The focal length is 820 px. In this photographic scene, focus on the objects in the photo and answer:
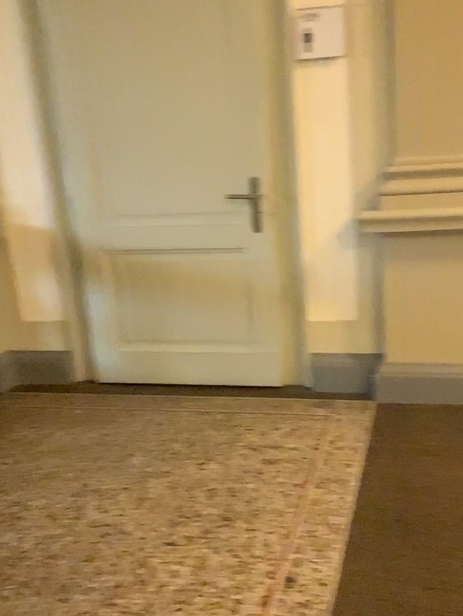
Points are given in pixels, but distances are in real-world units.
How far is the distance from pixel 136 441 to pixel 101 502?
535 mm

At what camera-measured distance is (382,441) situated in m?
3.44

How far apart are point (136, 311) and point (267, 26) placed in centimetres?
154

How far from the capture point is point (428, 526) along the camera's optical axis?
2.78 metres

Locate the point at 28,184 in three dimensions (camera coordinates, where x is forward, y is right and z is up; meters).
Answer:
(4.17, -1.04, 0.63)

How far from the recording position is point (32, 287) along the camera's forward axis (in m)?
4.35

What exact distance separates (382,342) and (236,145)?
3.78 ft

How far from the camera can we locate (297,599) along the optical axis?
246 centimetres

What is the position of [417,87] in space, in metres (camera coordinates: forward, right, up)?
(3.53, 0.80, 0.95)

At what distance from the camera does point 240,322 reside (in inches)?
161

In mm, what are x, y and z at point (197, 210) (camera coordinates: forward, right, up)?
(3964, -163, 471)

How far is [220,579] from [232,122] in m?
2.11

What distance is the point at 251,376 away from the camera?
164 inches

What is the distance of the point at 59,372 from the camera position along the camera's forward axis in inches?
175

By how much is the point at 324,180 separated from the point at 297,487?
147cm

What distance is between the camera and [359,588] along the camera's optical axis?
249 cm

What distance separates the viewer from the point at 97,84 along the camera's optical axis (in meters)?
3.89

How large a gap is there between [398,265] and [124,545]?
1.77 m
